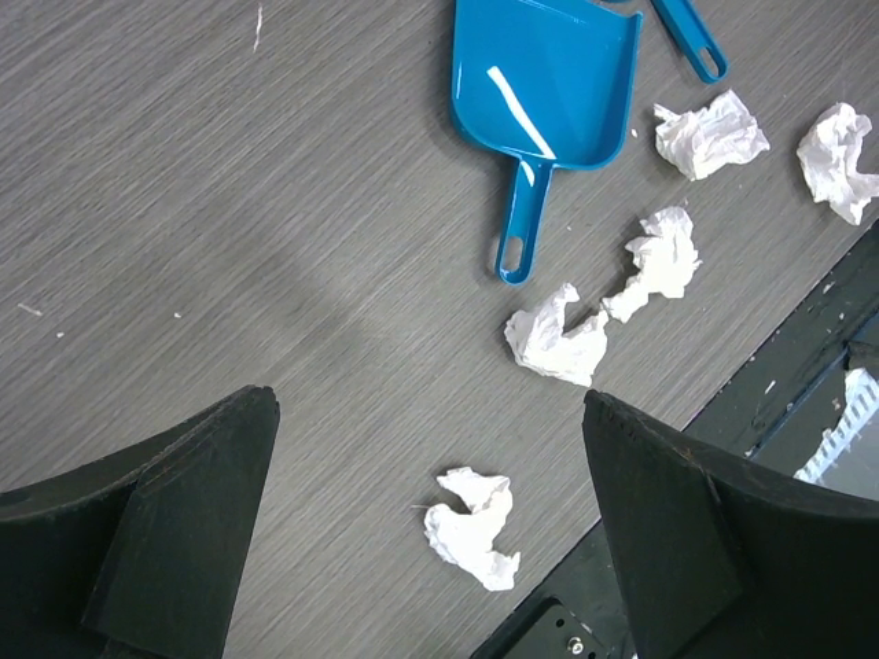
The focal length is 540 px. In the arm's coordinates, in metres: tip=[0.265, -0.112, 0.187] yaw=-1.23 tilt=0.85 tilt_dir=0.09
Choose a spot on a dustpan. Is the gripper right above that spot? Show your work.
Dustpan: at (541, 67)
Going straight down, the gripper lands at: (351, 346)
Error right in the picture ≈ 0.118 m
Error up in the picture ≈ 0.170 m
Picture right, in the arm's axes = (cos(yaw), sin(yaw)) = (cos(-1.23), sin(-1.23)) = (0.334, -0.942)
Picture up, in the arm's axes = (-sin(yaw), cos(yaw)) = (0.942, 0.334)
Move = error right × picture right + error up × picture up = 0.118 × (0.334, -0.942) + 0.170 × (0.942, 0.334) = (0.200, -0.054) m
Goal = tip + move = (0.265, -0.112) + (0.200, -0.054) = (0.465, -0.166) m
Length of the move = √(0.200² + (-0.054)²) = 0.207 m
Lined up (within 0.02 m)? 0.207 ≥ 0.02, so no
